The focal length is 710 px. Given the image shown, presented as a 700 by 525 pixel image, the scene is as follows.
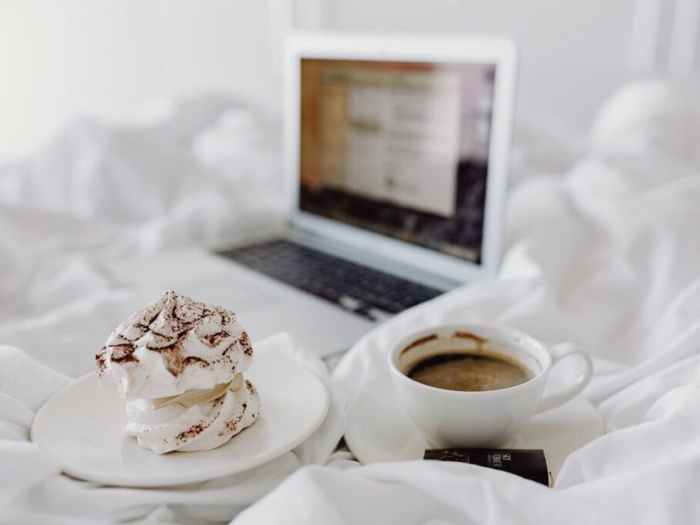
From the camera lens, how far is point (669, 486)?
38 cm

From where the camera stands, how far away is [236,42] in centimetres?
253

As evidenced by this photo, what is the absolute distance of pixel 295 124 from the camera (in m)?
1.10

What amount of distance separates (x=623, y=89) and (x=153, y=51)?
77.9 inches

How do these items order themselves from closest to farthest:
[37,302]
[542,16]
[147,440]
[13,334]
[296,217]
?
[147,440]
[13,334]
[37,302]
[296,217]
[542,16]

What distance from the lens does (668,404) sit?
474 millimetres

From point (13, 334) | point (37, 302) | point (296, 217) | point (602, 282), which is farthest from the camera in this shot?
point (296, 217)

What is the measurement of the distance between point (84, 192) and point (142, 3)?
1.77 meters

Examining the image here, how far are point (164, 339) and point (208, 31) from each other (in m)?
2.38

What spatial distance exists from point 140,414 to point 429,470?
182 mm

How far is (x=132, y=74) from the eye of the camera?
2.90 metres

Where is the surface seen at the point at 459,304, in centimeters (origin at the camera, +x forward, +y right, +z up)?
(73, 11, -4)

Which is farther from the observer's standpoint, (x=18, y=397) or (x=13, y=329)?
(x=13, y=329)

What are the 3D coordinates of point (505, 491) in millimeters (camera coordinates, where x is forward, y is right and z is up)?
(401, 88, -130)

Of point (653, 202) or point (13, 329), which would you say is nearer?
point (13, 329)

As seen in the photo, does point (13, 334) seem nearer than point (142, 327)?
No

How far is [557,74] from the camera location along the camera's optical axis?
6.10 feet

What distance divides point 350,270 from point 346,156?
18 centimetres

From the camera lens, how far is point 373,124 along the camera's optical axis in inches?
38.6

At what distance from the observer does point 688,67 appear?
5.33ft

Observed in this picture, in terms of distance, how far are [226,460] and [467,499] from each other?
0.47ft

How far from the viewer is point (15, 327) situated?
2.27 feet

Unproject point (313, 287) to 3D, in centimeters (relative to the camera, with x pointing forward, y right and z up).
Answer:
(89, -5, -3)
